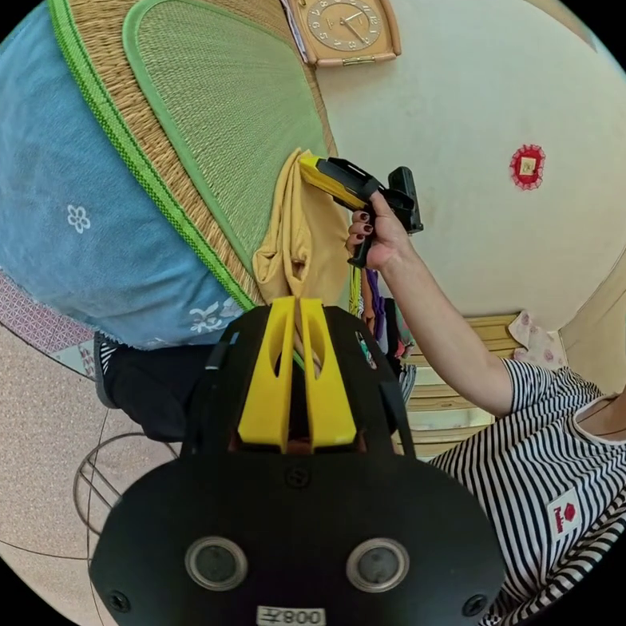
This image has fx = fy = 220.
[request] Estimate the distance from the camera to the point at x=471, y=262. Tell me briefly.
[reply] The point at x=471, y=262 sits about 1535 millimetres away.
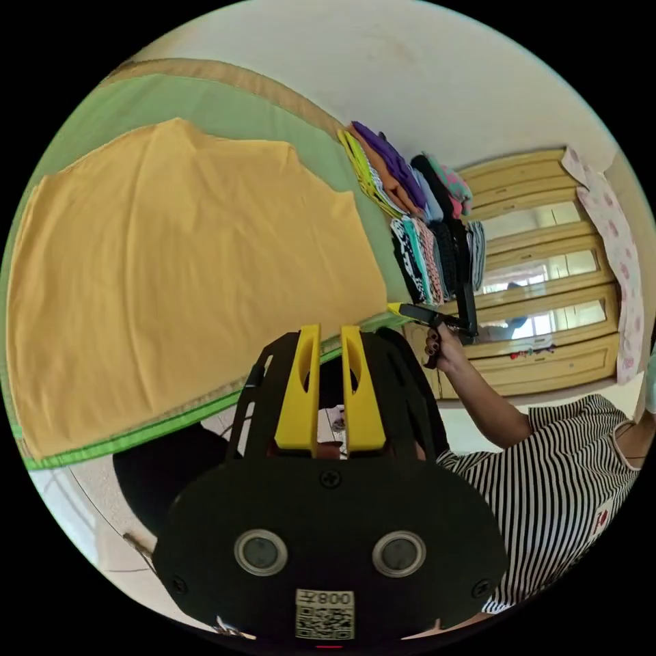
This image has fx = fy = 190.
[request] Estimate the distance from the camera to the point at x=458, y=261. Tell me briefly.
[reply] The point at x=458, y=261 sits about 886 millimetres away.
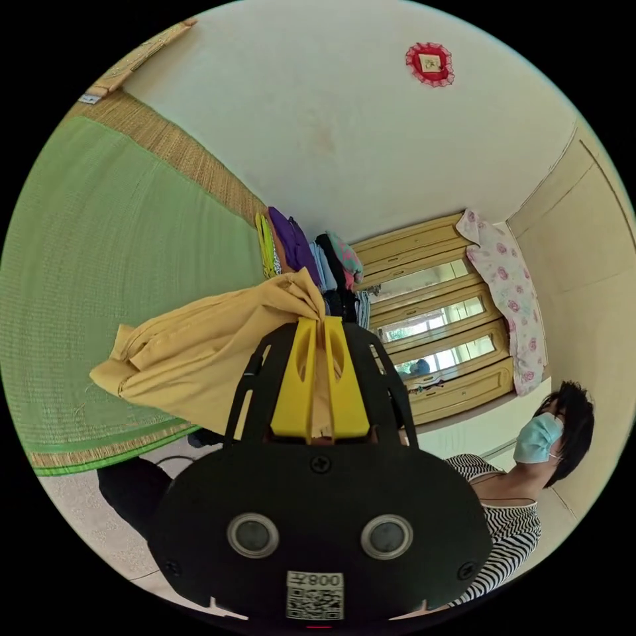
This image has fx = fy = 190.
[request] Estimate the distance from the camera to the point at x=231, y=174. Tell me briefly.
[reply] The point at x=231, y=174 sits about 733 millimetres away.
